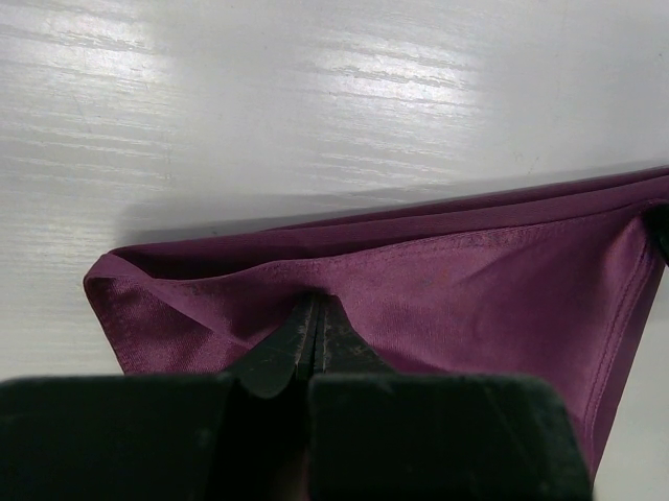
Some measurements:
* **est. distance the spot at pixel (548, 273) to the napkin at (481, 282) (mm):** 36
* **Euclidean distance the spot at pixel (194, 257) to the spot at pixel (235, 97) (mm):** 55
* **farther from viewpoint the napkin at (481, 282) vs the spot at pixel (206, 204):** napkin at (481, 282)
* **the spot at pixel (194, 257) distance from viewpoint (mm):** 142
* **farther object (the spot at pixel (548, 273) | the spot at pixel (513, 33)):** spot at pixel (548, 273)
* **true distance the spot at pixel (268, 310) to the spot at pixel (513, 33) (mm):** 133
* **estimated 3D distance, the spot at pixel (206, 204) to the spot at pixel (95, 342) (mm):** 69
